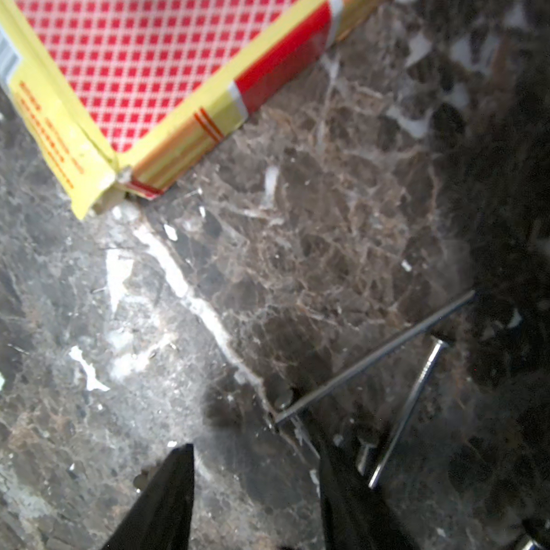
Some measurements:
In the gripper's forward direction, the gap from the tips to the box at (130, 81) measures 0.018 m.
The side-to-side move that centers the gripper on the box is 0.029 m to the left.
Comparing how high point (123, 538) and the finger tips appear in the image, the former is lower.
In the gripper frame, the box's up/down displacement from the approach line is 0.095 m up.
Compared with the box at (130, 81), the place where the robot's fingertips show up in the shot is lower.
